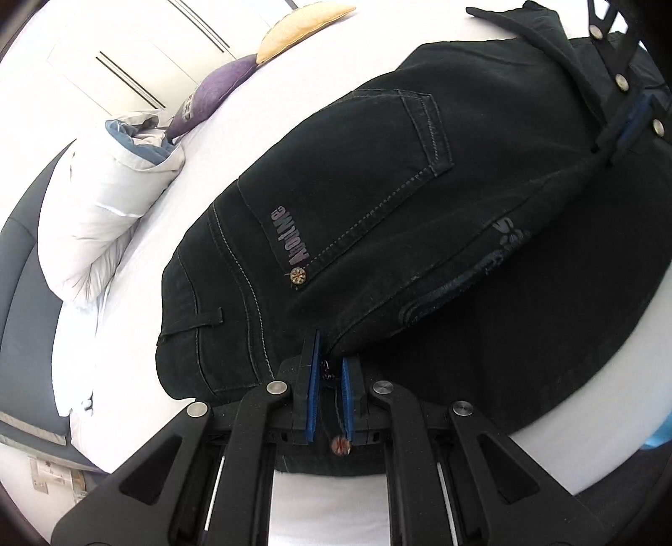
Input: Distance from the spot at (370, 409) to the spot at (469, 255)?
(A) 3.7 cm
(B) 13.0 cm
(C) 24.3 cm
(D) 7.0 cm
Output: (D) 7.0 cm
Input: Is the spot at (485, 339) more in the foreground than the spot at (268, 208)?
(A) No
(B) Yes
Output: (B) Yes
Input: What depth does the camera see the spot at (370, 409) at?
(A) 3.9 cm
(B) 7.5 cm
Output: (B) 7.5 cm
Input: Work out how far the spot at (152, 460) is from the camera's viewpoint.
(A) 1.2 cm
(B) 8.3 cm
(C) 2.3 cm
(D) 4.4 cm
Output: (D) 4.4 cm
Input: Any idea how far the spot at (152, 460) is from the spot at (268, 208)?
(A) 65.3 cm
(B) 7.1 cm
(C) 14.9 cm
(D) 31.2 cm
Output: (C) 14.9 cm
Input: How much more remote from the camera is the spot at (328, 183) than the spot at (469, 255)?
(A) 7.7 cm
(B) 10.8 cm
(C) 3.8 cm
(D) 5.4 cm
Output: (D) 5.4 cm
Input: depth of the spot at (550, 276)
(A) 9.9 cm
(B) 16.5 cm
Output: (A) 9.9 cm
